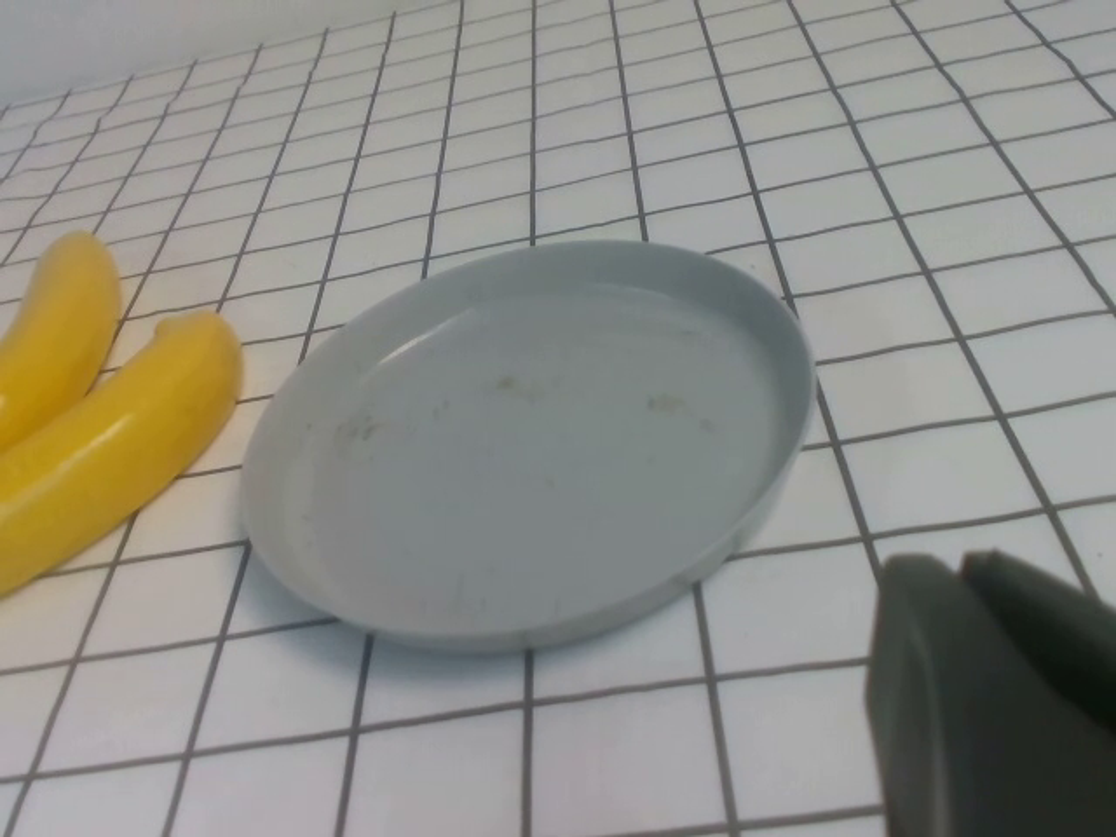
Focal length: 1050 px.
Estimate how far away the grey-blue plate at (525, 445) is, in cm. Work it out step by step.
Real span ≈ 18.4 cm
Edge pixels: (241, 489), (811, 408)
Span in pixels = √((811 - 241)² + (489 - 408)²) = 576 px
Depth = focal length · real span / span in pixels = 1050 · 18.4 / 576 = 33.5 cm
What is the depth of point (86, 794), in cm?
29.7
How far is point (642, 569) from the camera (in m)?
0.307
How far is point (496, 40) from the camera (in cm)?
64.3
